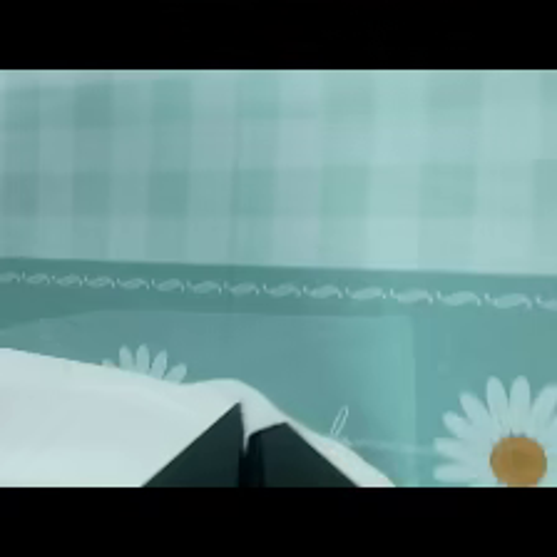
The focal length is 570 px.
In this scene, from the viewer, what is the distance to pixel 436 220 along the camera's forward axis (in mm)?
449

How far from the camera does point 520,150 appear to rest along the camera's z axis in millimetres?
430

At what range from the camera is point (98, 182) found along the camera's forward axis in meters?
0.534

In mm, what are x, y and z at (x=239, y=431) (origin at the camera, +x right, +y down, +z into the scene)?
(-1, 36, 170)

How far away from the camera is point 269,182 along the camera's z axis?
1.600ft

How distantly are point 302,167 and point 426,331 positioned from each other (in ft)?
0.556

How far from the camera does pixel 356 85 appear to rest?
464 mm

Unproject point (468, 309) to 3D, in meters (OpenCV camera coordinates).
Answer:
(0.176, 0.000, 0.444)

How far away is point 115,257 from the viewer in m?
0.533

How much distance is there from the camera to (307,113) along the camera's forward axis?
47.6 centimetres

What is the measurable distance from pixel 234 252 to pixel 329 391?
0.145m

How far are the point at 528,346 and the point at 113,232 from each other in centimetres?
36.6

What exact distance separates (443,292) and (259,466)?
1.119ft

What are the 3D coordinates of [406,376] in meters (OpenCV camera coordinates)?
(0.133, 0.054, 0.459)

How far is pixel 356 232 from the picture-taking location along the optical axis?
0.467m

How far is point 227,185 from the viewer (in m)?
0.499

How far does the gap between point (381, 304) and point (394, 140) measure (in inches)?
5.19

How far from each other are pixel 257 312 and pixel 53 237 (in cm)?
21.6
